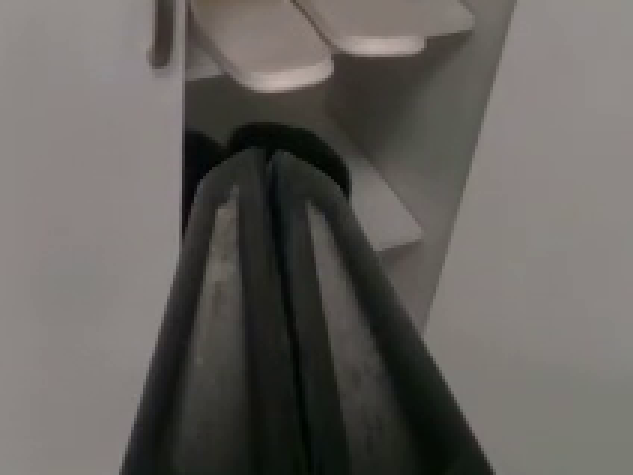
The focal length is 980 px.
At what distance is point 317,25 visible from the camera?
27.55 inches

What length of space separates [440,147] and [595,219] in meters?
0.139

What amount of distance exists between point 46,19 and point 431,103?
404mm

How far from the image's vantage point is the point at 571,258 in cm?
79.7

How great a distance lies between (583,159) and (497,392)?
26.7cm

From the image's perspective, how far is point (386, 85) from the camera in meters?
0.895

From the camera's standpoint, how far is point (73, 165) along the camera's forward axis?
576mm

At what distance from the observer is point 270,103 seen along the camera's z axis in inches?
38.61

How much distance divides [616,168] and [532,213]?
2.78 inches

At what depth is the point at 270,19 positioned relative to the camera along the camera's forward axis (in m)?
0.689

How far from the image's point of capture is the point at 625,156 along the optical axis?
72.9 centimetres

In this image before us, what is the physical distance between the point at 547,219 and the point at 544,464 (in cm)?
29.8

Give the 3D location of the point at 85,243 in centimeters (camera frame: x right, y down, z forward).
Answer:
(-15.1, 0.4, 62.3)

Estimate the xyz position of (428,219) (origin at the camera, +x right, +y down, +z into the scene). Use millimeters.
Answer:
(93, -16, 873)

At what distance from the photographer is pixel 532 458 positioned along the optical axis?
0.963 m

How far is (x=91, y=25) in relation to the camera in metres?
0.518

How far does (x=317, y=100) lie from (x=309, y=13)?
11.87 inches

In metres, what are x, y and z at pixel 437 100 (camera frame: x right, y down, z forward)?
(0.095, -0.113, 0.826)
